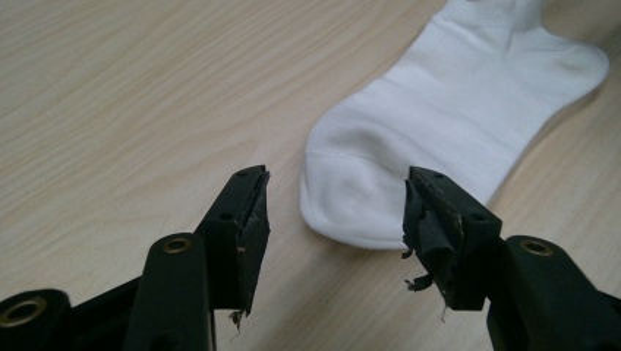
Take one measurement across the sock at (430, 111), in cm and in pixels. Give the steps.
Real size: about 8.3 cm
Endpoints: (391, 69), (498, 185)
Size in pixels = sqrt((498 - 391)^2 + (185 - 69)^2) = 158 px
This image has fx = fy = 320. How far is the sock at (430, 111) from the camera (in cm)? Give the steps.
Depth = focal length * real size / size in pixels = 320 * 8.3 / 158 = 16.8 cm
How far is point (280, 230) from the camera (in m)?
0.147
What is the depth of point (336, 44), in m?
0.203
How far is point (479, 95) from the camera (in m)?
0.172
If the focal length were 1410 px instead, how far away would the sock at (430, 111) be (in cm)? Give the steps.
Depth = focal length * real size / size in pixels = 1410 * 8.3 / 158 = 74.1 cm
